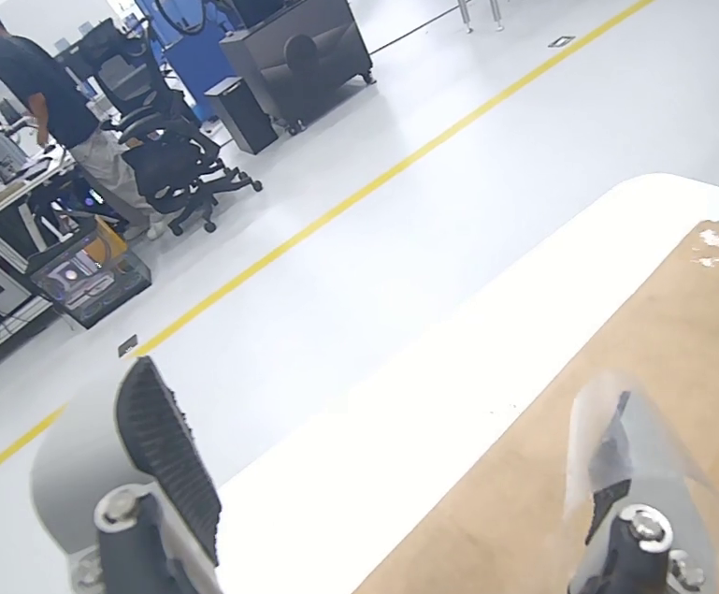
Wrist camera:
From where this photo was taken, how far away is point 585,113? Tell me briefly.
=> I'd say 2.02 meters.
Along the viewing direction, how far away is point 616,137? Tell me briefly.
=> Close to 1.80 meters.
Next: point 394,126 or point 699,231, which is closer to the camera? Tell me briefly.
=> Point 699,231 is in front.
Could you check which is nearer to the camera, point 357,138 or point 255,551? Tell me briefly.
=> Point 255,551 sits closer.
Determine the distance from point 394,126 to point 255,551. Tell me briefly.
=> Approximately 2.74 meters.
